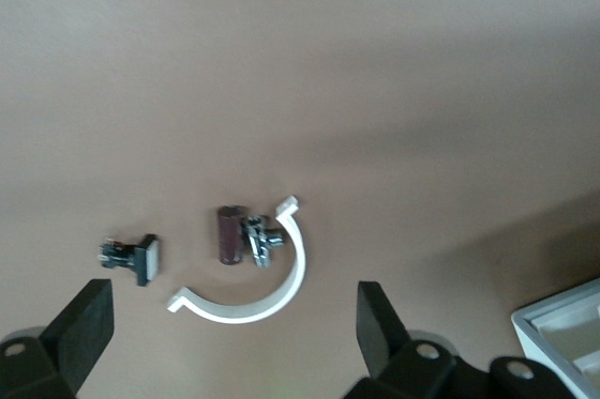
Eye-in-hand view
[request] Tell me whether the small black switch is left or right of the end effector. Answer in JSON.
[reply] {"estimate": "left"}
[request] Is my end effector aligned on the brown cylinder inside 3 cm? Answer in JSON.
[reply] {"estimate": false}
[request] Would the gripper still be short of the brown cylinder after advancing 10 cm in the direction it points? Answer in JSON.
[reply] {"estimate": true}
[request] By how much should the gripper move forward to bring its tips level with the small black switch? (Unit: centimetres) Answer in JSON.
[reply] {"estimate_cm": 29}
